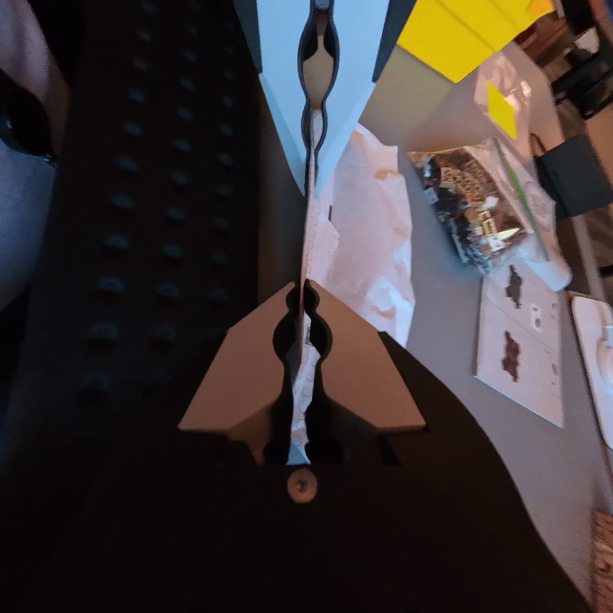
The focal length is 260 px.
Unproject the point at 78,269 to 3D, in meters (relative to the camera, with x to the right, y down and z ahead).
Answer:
(-0.100, -0.016, 0.113)

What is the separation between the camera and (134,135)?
135mm

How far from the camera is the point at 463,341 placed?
0.263 m

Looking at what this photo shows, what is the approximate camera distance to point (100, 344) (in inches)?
4.40

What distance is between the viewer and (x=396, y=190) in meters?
0.231

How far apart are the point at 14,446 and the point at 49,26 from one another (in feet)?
0.769

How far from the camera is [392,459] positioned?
0.059 meters

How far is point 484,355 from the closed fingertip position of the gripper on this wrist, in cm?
23.5

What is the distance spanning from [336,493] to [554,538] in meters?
0.391

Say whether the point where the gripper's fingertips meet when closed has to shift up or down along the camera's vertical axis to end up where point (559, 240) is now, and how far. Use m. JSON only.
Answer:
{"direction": "up", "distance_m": 0.099}

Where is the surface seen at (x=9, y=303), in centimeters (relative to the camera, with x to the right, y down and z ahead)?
(-22.0, -0.2, 19.0)

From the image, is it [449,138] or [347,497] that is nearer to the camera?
[347,497]

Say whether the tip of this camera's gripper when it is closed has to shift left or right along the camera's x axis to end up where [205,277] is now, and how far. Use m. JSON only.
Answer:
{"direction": "left", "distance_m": 0.053}

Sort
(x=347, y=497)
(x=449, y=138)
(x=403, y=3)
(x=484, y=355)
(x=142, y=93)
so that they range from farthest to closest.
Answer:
1. (x=449, y=138)
2. (x=484, y=355)
3. (x=142, y=93)
4. (x=403, y=3)
5. (x=347, y=497)

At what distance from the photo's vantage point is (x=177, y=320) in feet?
0.419

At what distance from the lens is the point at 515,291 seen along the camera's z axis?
1.080 ft

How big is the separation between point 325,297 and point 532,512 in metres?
0.337

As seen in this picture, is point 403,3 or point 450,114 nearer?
point 403,3

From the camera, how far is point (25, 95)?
129 mm

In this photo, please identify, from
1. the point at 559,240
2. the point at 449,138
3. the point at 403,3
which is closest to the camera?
the point at 403,3

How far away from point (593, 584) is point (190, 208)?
541 mm

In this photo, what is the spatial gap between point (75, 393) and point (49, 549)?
54 mm

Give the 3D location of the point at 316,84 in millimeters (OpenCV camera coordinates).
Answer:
(9, -203, 235)

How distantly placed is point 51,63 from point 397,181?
249 mm

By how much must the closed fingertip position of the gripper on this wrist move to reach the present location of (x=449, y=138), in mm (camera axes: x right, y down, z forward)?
(185, -202, 177)

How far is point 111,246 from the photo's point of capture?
12.0cm

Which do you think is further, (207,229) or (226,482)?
(207,229)
